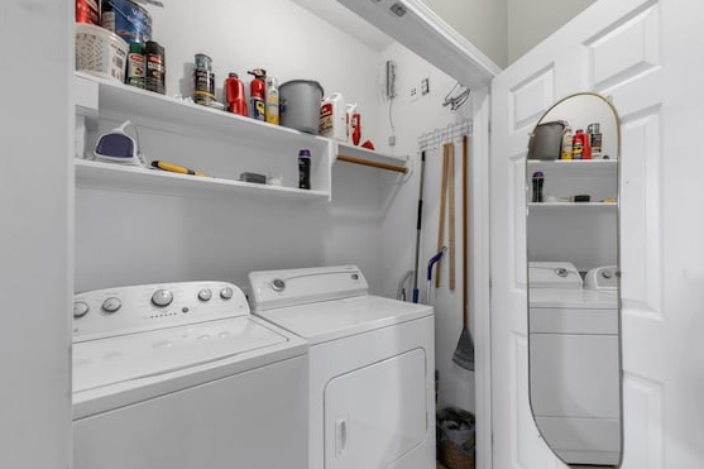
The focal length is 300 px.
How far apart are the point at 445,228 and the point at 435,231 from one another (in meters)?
0.09

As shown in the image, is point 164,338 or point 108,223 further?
point 108,223

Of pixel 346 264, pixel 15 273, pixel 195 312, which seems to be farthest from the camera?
pixel 346 264

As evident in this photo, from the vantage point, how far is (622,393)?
1002 mm

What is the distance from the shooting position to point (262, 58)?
1.98 meters

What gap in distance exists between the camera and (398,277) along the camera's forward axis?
93.9 inches

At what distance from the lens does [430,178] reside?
2.19 metres

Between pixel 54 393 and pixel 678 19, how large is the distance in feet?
5.05

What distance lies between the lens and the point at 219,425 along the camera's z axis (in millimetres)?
953

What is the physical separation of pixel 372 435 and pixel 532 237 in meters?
1.14

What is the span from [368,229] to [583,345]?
1610 mm

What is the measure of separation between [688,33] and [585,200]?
553 millimetres

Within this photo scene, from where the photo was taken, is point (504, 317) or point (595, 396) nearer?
point (595, 396)

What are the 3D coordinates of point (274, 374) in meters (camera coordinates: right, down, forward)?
(-0.26, 0.48, 1.06)

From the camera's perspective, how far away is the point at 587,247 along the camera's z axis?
115 cm

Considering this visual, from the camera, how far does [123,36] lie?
53.9 inches

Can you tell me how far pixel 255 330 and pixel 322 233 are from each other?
103 centimetres

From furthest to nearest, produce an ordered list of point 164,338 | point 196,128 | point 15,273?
point 196,128
point 164,338
point 15,273

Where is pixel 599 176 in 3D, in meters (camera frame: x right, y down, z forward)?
(0.93, -0.22, 1.09)

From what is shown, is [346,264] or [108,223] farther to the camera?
[346,264]

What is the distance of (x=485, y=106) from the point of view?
1.62 meters

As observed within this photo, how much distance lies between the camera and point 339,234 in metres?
2.30

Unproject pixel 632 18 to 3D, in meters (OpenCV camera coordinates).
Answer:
(0.94, -0.72, 0.97)
